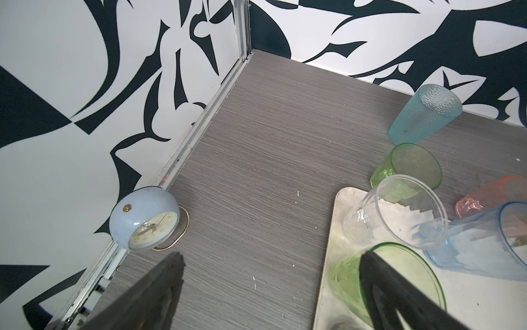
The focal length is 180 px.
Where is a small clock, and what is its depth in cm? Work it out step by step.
Pixel: (145, 214)
Opposite edges: (128, 195), (160, 243)
Size in the image = sqrt((160 - 128)^2 + (243 - 195)^2) = 58 px
Actual size ≈ 8.9 cm
Depth = focal length * actual size / size in the image = 180 * 8.9 / 58 = 27.6 cm
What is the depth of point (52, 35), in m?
0.201
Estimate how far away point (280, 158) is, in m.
0.404
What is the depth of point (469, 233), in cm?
24.3
